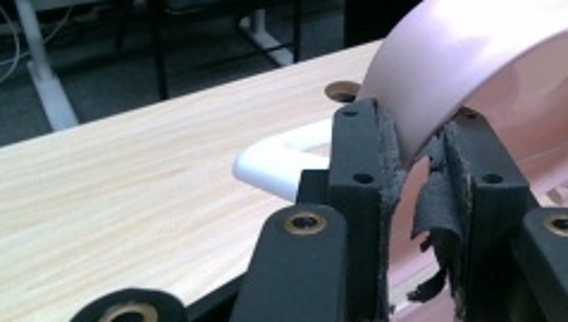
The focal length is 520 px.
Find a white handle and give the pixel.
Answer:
(275, 158)

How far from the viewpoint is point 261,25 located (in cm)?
209.3

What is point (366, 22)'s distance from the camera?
5.210ft

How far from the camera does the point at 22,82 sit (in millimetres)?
1835

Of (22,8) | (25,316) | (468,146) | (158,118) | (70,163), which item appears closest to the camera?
(468,146)

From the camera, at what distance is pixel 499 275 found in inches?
3.03

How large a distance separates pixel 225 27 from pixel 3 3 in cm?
77.4

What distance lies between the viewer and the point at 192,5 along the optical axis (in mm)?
1343

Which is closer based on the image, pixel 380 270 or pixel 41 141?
pixel 380 270

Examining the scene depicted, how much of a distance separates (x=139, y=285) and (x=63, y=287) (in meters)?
0.051

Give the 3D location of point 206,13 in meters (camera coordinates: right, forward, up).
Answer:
(-0.198, 1.368, 0.387)

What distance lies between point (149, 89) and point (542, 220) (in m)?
1.829

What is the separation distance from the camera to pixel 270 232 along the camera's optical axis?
70 mm

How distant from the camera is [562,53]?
193 mm

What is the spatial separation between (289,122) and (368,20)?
44.57 inches

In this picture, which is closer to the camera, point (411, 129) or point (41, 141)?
point (411, 129)

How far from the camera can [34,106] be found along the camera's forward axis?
1.731 metres

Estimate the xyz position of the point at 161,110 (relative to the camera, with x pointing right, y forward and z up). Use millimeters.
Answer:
(-126, 567, 54)
